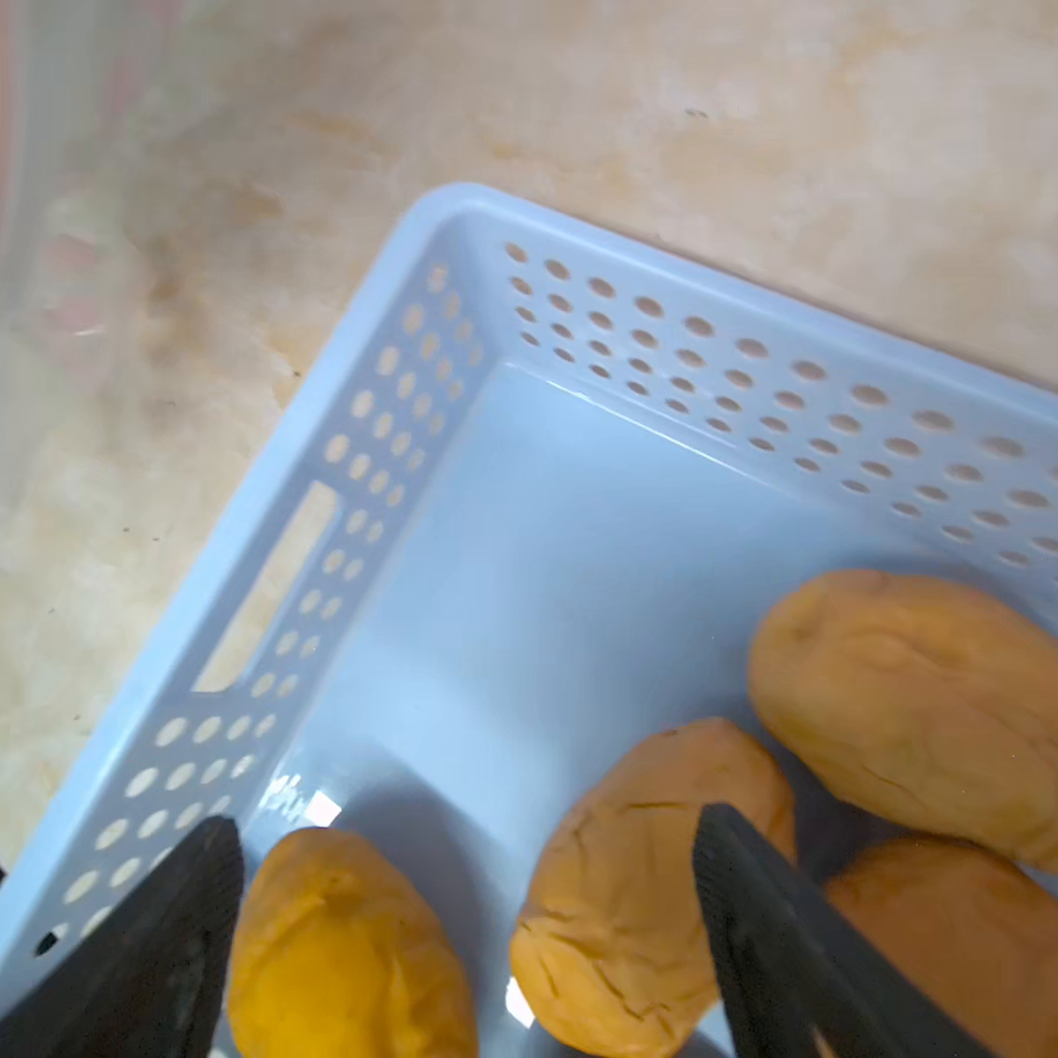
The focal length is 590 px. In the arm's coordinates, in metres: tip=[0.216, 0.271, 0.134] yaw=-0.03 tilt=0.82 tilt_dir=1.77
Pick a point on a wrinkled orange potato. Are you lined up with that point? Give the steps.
Wrinkled orange potato: at (944, 714)
Going straight down, the gripper lands at: (552, 784)
Gap right in the picture ~ 0.099 m
Gap up in the picture ~ 0.020 m
Picture right, in the arm's axes = (cos(yaw), sin(yaw)) = (cos(-0.03), sin(-0.03)) = (1.000, -0.030)
Picture up, in the arm's axes = (-sin(yaw), cos(yaw)) = (0.030, 1.000)
Move = gap right * picture right + gap up * picture up = 0.099 * (1.000, -0.030) + 0.020 * (0.030, 1.000) = (0.100, 0.017) m
Target = tip + move = (0.216, 0.271) + (0.100, 0.017) = (0.316, 0.288) m
Distance to move = sqrt(0.100**2 + 0.017**2) = 0.101 m
Lined up (within 0.02 m)? 0.101 >= 0.02, so no
